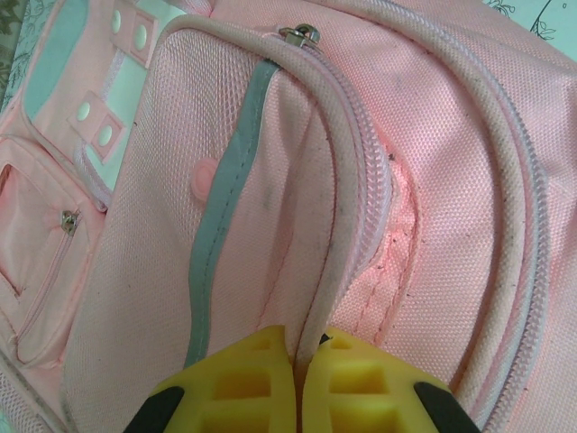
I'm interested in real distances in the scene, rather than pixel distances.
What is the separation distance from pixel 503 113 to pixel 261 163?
0.238ft

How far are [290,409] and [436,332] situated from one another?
53mm

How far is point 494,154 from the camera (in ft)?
0.32

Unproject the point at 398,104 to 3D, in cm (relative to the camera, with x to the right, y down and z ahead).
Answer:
(3.3, -3.4, 10.7)

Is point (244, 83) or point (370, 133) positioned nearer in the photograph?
point (370, 133)

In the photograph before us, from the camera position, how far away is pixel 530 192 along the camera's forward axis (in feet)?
0.31

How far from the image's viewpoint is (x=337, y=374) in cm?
7.0

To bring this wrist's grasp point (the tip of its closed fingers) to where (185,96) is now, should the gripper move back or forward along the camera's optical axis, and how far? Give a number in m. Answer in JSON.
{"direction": "forward", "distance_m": 0.034}

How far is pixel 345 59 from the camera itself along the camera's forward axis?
11.7cm

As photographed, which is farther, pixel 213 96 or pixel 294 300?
pixel 213 96

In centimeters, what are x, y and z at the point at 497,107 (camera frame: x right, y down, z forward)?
(6.0, -3.2, 10.1)

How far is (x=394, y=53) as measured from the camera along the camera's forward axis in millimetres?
115

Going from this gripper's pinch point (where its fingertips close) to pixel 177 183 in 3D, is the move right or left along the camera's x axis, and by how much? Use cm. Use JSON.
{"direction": "left", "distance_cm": 4.4}

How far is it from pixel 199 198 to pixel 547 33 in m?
0.23

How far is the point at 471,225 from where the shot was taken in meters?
0.10

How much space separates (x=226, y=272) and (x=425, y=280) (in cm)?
6.1

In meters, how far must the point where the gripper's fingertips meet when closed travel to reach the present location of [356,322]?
0.02

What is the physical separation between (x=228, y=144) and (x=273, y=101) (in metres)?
0.02

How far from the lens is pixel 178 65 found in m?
0.13

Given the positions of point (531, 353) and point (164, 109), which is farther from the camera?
point (164, 109)

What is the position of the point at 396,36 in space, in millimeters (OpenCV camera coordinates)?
(35, -61, 118)

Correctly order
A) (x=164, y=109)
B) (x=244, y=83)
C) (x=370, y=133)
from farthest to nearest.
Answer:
(x=164, y=109) → (x=244, y=83) → (x=370, y=133)

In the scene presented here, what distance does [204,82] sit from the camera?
12.3 centimetres

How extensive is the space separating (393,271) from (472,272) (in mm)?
21

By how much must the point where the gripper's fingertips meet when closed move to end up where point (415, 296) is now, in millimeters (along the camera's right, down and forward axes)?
(32, -13, 1)

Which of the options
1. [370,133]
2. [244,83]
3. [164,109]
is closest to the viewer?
[370,133]

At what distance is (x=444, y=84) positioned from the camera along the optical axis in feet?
0.35
